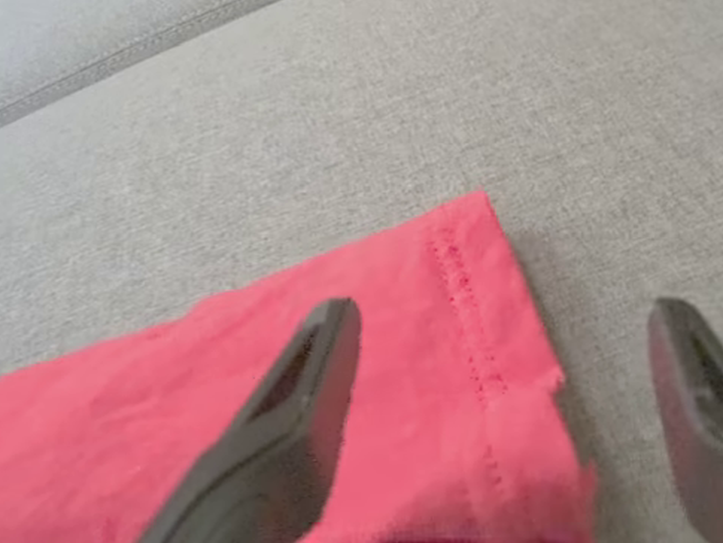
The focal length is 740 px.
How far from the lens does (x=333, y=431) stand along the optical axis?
0.322 feet

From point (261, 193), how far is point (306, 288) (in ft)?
0.245

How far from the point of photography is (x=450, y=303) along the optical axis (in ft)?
0.558

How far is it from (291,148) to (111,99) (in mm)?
159

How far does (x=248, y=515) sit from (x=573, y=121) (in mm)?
174

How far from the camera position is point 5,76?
2.080 feet

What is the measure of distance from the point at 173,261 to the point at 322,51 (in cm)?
12.5

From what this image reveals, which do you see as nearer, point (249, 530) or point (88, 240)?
point (249, 530)

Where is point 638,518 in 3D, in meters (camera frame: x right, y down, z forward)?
(0.054, 0.049, 0.139)

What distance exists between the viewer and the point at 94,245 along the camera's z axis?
0.919ft

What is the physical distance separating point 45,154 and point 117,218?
101 mm

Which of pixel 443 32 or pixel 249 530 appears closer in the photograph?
pixel 249 530

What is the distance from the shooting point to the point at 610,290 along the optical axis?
173 mm

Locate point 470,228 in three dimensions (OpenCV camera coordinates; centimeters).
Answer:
(2.7, -1.0, 18.0)

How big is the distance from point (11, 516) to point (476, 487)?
4.44 inches

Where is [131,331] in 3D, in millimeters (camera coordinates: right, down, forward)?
(-67, 18, 236)

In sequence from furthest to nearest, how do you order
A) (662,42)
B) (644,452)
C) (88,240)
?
(88,240) > (662,42) > (644,452)

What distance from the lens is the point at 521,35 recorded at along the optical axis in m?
0.267

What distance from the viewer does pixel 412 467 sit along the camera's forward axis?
14.4 centimetres

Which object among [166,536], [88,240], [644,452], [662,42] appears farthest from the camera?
[88,240]

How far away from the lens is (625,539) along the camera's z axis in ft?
0.451

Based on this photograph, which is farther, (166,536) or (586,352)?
(586,352)

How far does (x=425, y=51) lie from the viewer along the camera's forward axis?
0.940 feet
